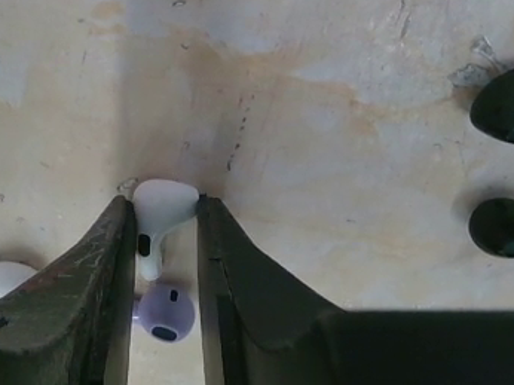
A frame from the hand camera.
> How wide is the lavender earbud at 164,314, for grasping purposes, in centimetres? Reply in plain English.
In reality, the lavender earbud at 164,314 is 1.5 centimetres wide.
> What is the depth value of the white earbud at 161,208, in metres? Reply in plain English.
The z-distance from the camera to the white earbud at 161,208 is 0.146 metres.
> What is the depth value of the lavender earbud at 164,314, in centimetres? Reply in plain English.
The range from the camera to the lavender earbud at 164,314 is 15.3 centimetres.
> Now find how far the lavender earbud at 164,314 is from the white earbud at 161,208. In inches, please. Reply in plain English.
The distance of the white earbud at 161,208 from the lavender earbud at 164,314 is about 1.2 inches.
